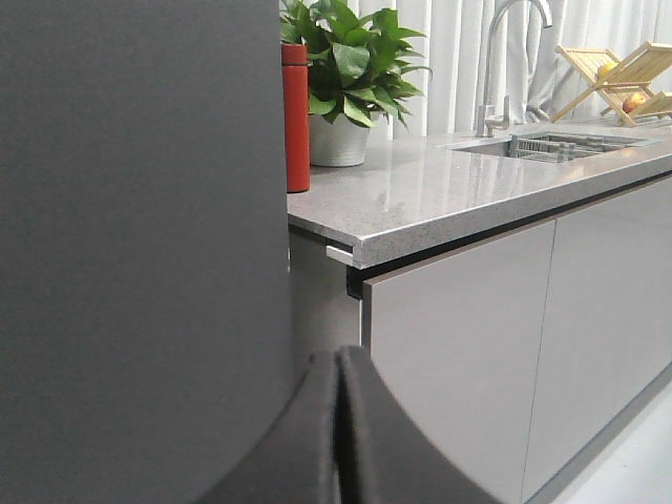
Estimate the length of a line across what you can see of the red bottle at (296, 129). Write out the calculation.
Actual size ≈ 23.6 cm
Edge pixels: (294, 44), (298, 191)
Size in pixels = √((298 − 294)² + (191 − 44)²) = 147 px
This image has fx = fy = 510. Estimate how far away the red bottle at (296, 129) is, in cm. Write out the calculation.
Distance = focal length × actual size / size in pixels = 510 × 23.6 / 147 = 81.9 cm
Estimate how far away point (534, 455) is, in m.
1.161
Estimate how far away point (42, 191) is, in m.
0.373
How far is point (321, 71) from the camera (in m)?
1.006
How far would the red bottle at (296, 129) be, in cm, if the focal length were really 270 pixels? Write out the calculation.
Distance = focal length × actual size / size in pixels = 270 × 23.6 / 147 = 43.3 cm
